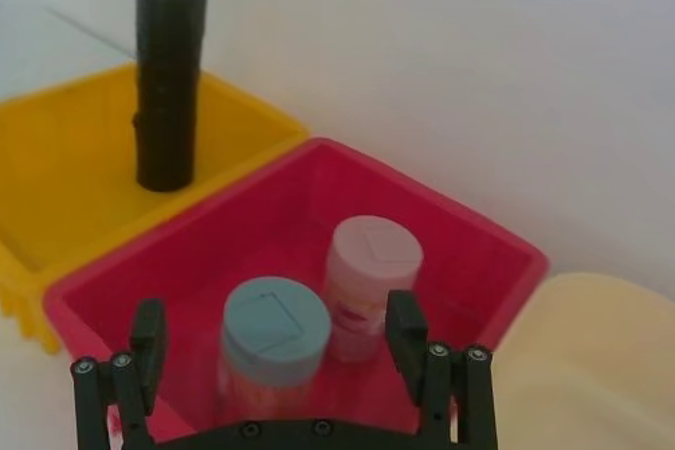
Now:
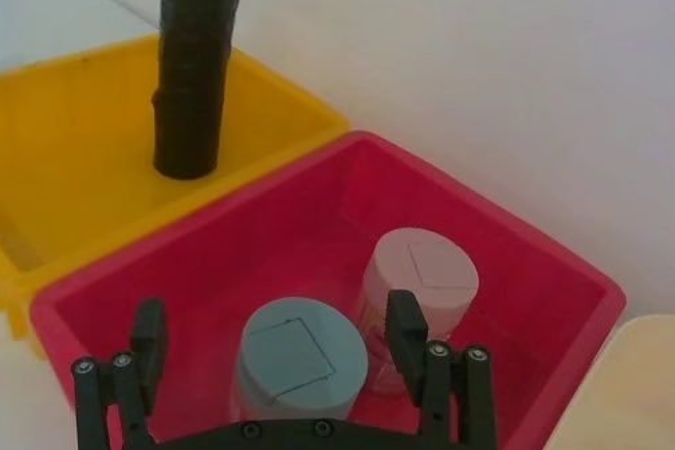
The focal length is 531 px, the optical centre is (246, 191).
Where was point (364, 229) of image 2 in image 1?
[328, 224]
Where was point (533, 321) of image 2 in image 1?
[476, 290]
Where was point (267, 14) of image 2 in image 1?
[231, 38]
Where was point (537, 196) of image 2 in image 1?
[474, 184]
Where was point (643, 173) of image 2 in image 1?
[555, 157]
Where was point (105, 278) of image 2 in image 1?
[104, 274]
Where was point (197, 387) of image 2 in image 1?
[190, 367]
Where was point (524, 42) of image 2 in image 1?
[450, 52]
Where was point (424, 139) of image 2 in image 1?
[376, 141]
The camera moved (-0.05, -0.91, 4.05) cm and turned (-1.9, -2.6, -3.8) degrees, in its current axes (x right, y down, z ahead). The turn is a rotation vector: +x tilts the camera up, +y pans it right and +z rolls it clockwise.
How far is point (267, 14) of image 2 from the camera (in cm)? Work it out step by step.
Match in image 1: (231, 38)
Lens distortion: small
Without the rotation = (231, 38) rotated by (1.9, 2.6, 3.8) degrees = (266, 19)
Disparity in y = 19 - 14 = 5 px, too small to triangulate
Depth by eye ~ 43.3 cm
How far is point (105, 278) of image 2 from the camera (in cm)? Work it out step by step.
Match in image 1: (104, 274)
Lens distortion: small
Without the rotation = (104, 274) rotated by (1.9, 2.6, 3.8) degrees = (126, 247)
Disparity in y = 247 - 278 = -31 px
Pixels from centre = 247 - 191 = 56 px
Depth = (focal length * move down - pixels from centre * move ahead) / disparity = (531 * (-0.91) - 56 * 4.05) / (-31) = (-483.21 - 226.8) / (-31) = -710.01 / (-31) = 22.9 cm
